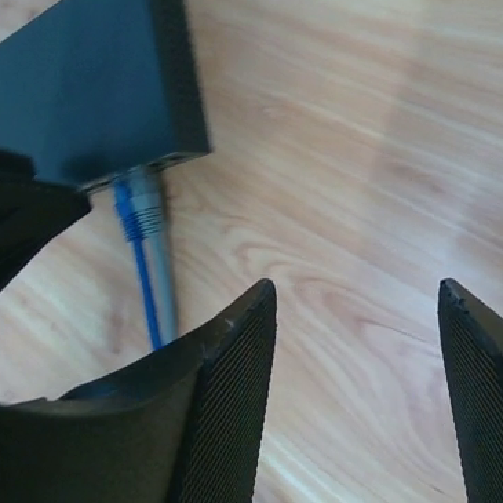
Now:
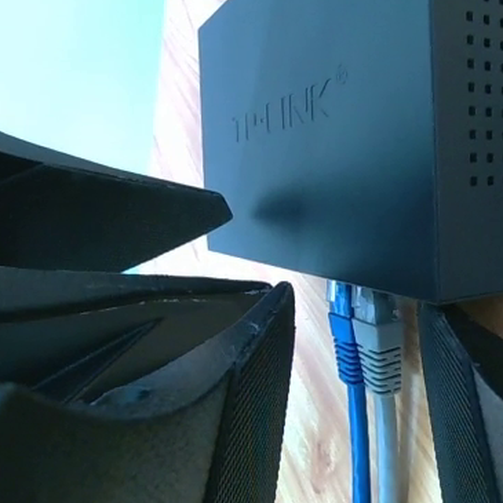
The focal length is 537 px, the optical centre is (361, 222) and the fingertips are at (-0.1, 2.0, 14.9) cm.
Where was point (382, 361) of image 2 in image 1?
[152, 213]
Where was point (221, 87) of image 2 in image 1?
[11, 90]
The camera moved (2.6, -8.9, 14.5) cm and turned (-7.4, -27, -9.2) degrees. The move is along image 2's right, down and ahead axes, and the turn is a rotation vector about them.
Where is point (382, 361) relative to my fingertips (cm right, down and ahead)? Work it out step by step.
Match in image 1: (152, 213)
Lens distortion: small
Corrected for the turn = (152, 213) rotated by (7.4, 27, 9.2) degrees = (423, 133)
Parallax in y = 133 - 361 = -228 px
Pixels from centre = 133 - 222 = -89 px
Depth = (focal length × move down - pixels from centre × move ahead) / parallax = (537 × (-8.9) - (-89) × 14.5) / (-228) = (-4779.3 - (-1290.5)) / (-228) = -3488.8 / (-228) = 15.3 cm
Right of the camera = (x - centre x) × depth / focal length = (382 - 361) × 15.3 / 537 = 0.6 cm
Down from the camera = (y - centre y) × depth / focal length = (361 - 222) × 15.3 / 537 = 4.0 cm
Offset = (right, down, depth) - fingertips = (0.6, 4.0, 15.3) - (-0.1, 2.0, 14.9) = (0.7, 2.0, 0.4) cm
If I closed now, would that point be between the fingertips? maybe
